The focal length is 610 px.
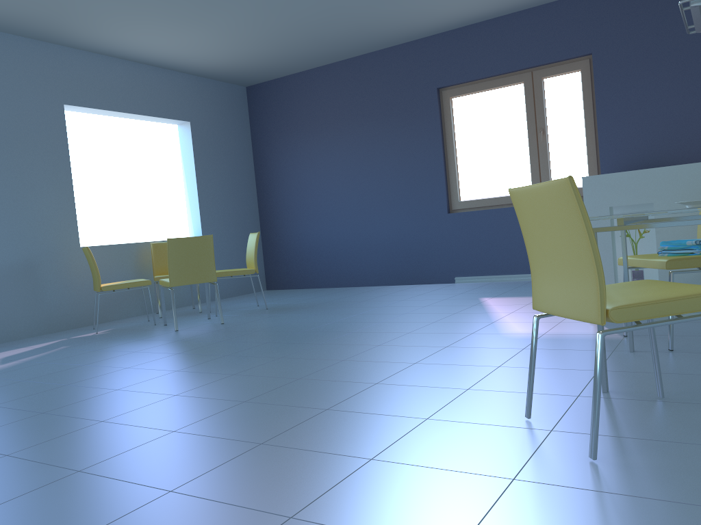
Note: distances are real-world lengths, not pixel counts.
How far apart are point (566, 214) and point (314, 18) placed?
14.3ft

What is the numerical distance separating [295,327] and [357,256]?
2.67 metres

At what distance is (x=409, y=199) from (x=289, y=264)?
5.81 ft

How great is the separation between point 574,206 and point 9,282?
4.73 metres

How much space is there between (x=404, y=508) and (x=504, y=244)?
15.7ft

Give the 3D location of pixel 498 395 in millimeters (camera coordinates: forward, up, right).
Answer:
(2116, -464, 514)

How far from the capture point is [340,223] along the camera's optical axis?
684cm

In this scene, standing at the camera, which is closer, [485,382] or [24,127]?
[485,382]

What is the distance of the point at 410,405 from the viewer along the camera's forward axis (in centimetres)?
209

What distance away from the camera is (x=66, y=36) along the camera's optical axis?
516 cm

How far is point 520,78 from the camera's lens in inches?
224

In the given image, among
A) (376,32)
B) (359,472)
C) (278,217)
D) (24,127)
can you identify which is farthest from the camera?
(278,217)

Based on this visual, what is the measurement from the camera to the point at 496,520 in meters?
1.24

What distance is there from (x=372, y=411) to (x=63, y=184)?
4.31 metres

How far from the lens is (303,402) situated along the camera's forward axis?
2254 mm

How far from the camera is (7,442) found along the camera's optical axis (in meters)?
2.11

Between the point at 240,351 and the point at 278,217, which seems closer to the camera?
the point at 240,351

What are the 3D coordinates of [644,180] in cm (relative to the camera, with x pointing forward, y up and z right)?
(319, 43, 154)

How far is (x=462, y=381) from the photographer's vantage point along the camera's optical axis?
2342 mm

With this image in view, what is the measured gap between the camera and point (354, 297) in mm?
5717

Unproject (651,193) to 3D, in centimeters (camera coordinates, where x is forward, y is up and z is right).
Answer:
(317, 36, 157)

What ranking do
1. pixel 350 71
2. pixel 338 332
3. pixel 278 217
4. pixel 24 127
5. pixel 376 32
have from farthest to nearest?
pixel 278 217
pixel 350 71
pixel 376 32
pixel 24 127
pixel 338 332
